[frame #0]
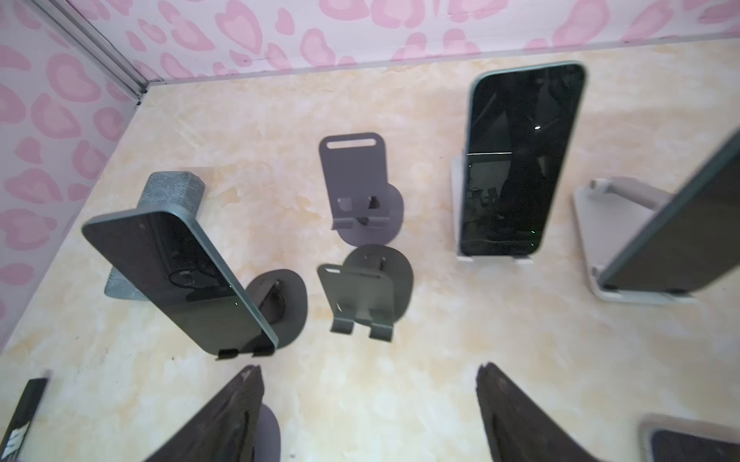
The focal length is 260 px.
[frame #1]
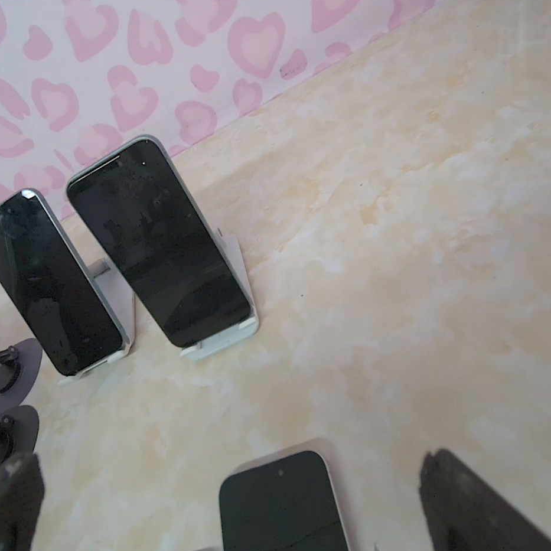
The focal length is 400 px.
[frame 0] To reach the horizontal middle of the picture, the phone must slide left.
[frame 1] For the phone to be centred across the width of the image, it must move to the right.
